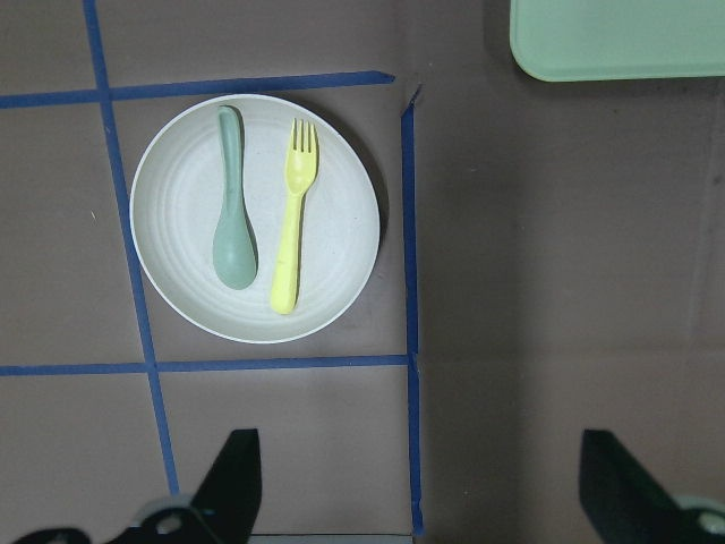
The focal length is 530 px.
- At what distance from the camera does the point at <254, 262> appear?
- 0.452m.
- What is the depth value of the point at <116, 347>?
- 0.482m.
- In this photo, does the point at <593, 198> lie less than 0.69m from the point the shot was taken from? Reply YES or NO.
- YES.
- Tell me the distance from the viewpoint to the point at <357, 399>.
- 0.489m.
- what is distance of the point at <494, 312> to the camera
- 0.460m.
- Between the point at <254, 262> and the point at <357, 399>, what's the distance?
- 0.157m.
